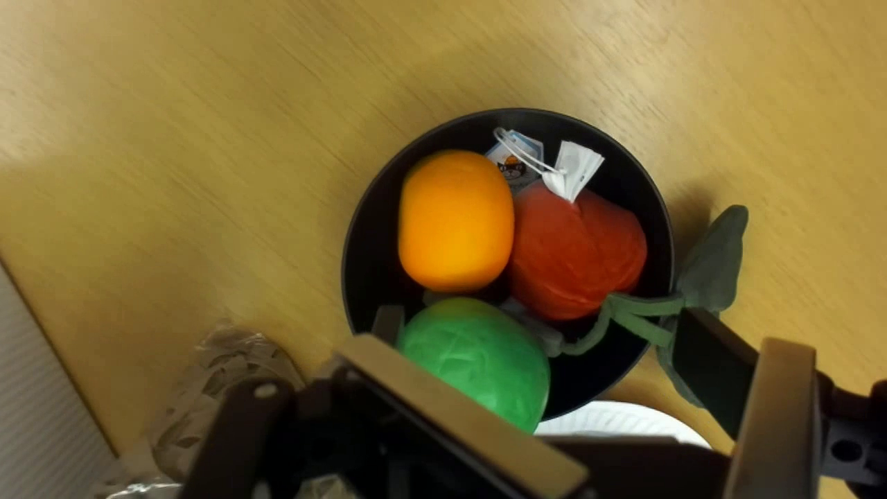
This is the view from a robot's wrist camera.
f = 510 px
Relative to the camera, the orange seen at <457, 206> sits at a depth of 9.5 in.
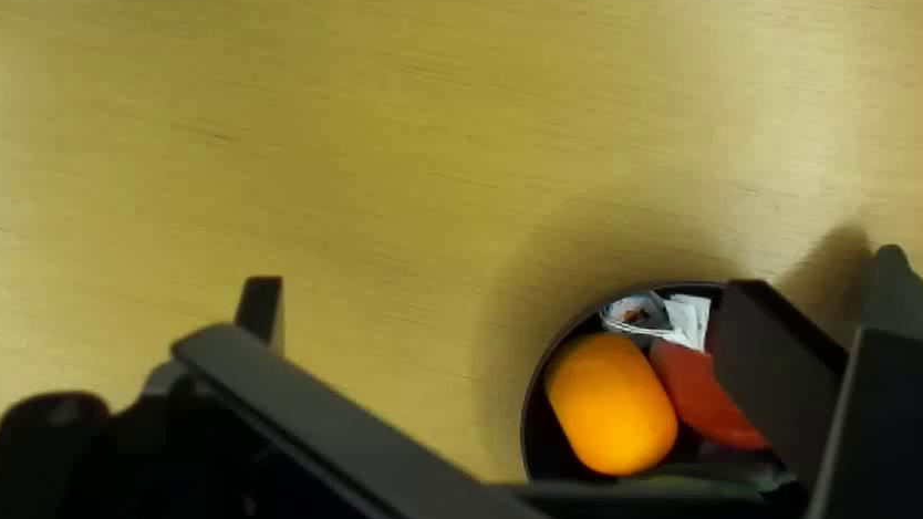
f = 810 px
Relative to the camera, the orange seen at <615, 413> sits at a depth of 16.4 in.
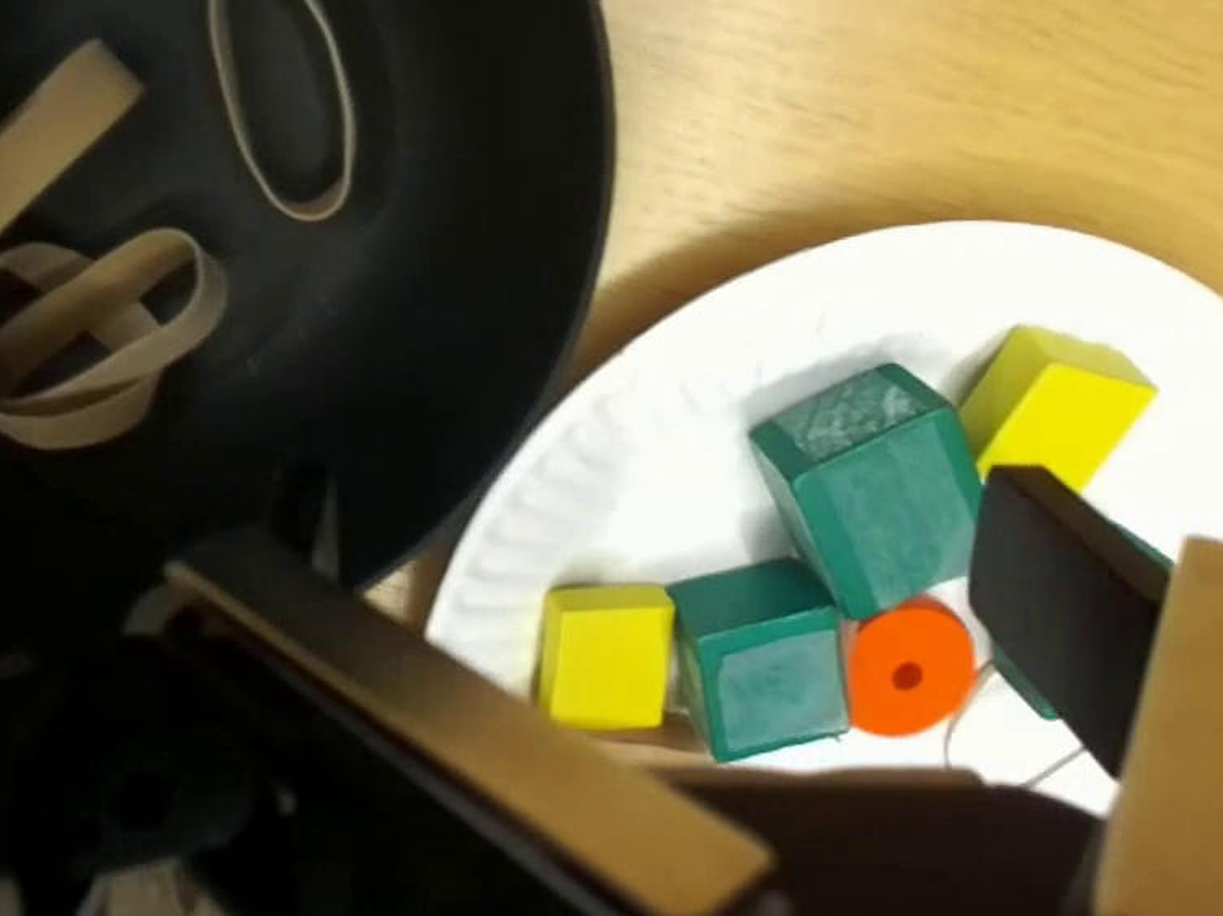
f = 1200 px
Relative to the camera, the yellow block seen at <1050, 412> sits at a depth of 10.1 in.
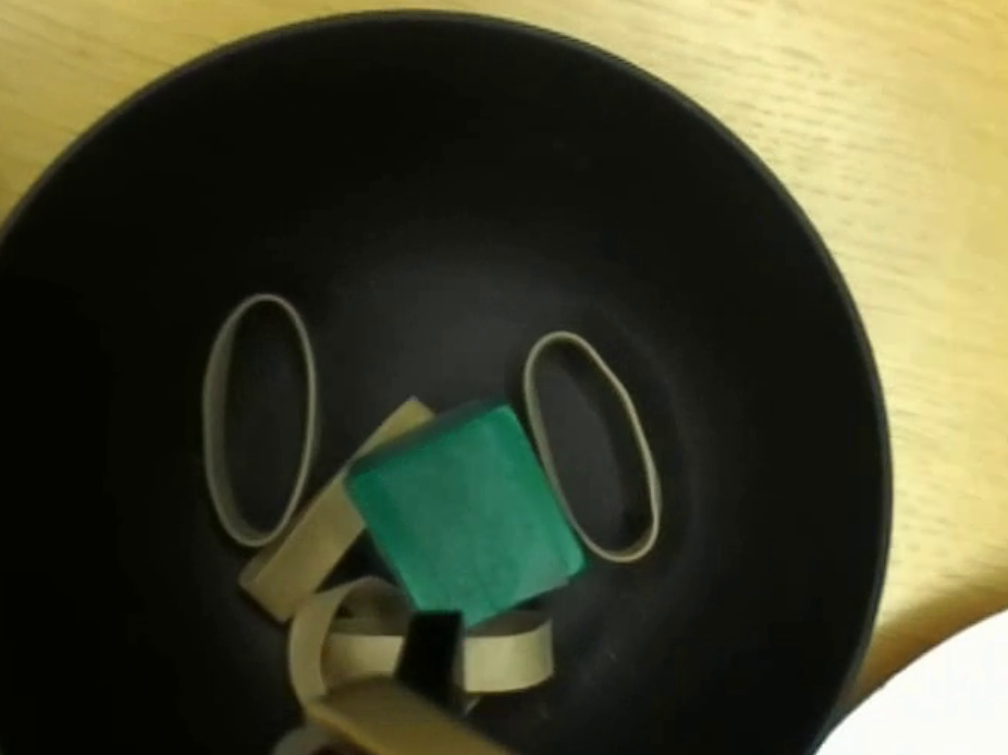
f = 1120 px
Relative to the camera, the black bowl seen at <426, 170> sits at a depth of 9.2 in.
